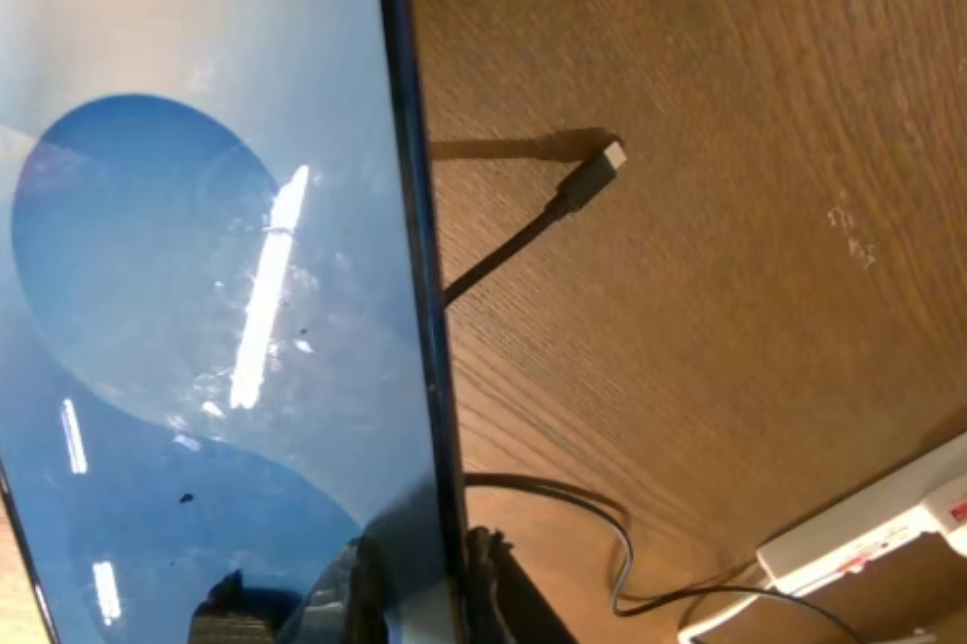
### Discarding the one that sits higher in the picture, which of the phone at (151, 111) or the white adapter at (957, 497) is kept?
the white adapter

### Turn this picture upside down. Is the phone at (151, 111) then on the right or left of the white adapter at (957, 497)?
right

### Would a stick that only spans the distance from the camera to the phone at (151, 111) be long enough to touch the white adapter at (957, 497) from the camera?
no

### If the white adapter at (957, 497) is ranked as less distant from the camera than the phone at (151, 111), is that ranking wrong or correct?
wrong

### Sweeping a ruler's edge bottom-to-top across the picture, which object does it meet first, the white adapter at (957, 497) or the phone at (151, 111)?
the white adapter

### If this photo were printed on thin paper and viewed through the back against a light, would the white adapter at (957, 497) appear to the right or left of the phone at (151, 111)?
left

